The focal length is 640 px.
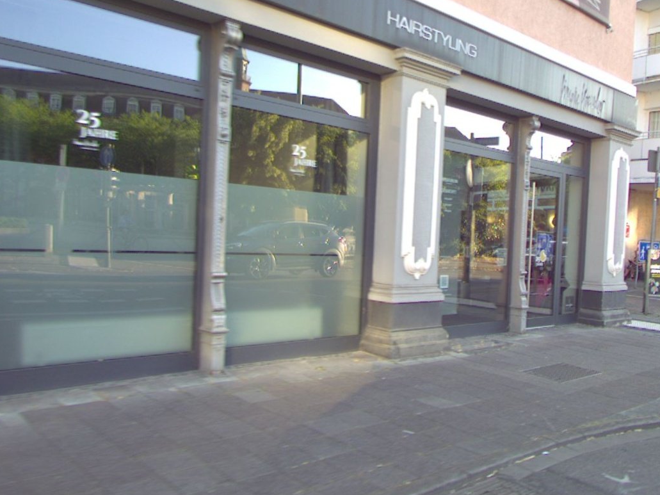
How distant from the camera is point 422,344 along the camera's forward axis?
7.07 meters

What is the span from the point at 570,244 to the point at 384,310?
513 cm

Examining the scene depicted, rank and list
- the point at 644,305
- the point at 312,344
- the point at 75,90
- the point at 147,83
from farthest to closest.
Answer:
the point at 644,305 > the point at 75,90 > the point at 312,344 > the point at 147,83

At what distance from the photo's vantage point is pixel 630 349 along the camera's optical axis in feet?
26.0

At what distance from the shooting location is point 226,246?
5829mm

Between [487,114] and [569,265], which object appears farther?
[569,265]

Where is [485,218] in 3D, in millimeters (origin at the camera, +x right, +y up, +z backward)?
(3506, 639, -14190)

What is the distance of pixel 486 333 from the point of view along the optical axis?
856 centimetres

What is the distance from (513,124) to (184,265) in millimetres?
5470

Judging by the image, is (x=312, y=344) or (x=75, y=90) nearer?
(x=312, y=344)

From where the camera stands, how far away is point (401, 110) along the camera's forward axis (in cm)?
693

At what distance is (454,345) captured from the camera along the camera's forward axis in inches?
296

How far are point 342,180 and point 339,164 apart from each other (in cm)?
18

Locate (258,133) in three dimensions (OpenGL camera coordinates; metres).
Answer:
(-1.03, 1.59, -9.23)

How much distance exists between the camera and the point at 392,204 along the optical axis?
700cm

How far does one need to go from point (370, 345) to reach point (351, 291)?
0.70 m

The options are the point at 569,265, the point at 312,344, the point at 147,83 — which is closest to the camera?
the point at 147,83

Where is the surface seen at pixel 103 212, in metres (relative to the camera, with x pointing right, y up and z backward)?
(-1.82, 0.27, -5.17)

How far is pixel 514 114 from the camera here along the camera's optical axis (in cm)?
888

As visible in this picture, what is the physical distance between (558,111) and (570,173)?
228cm

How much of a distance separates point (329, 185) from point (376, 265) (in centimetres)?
101

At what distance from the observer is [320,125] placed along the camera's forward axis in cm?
704

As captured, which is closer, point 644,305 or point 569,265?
point 569,265
